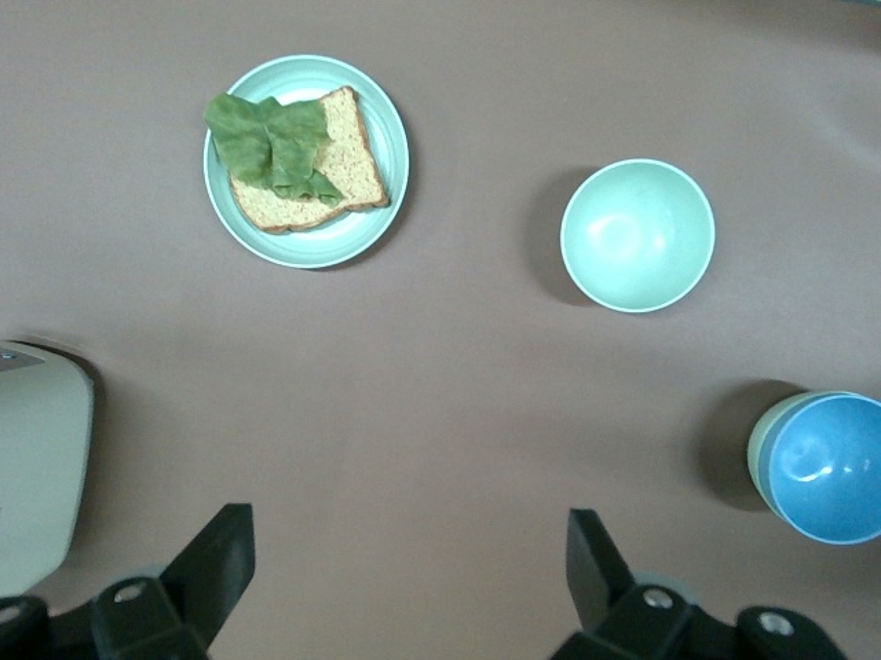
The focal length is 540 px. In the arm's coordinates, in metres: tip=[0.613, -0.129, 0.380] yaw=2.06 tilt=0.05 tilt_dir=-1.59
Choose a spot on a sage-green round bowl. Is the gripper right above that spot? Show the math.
Sage-green round bowl: pixel (760, 448)
Going straight down, the gripper lands at: (451, 372)
Offset right in the image ≈ 0.285 m
Offset up in the image ≈ -0.069 m
Image right, in the arm's axes = (cos(yaw), sin(yaw)) = (cos(2.06), sin(2.06)) = (-0.470, 0.883)
Image up, in the arm's axes = (-sin(yaw), cos(yaw)) = (-0.883, -0.470)
Move = offset right × image right + offset up × image up = 0.285 × (-0.470, 0.883) + (-0.069) × (-0.883, -0.470) = (-0.073, 0.284) m
Goal = tip + move = (0.613, -0.129) + (-0.073, 0.284) = (0.540, 0.155) m
Distance to move = √((-0.073)² + 0.284²) = 0.293 m
Lined up (within 0.02 m)? 0.293 ≥ 0.02, so no
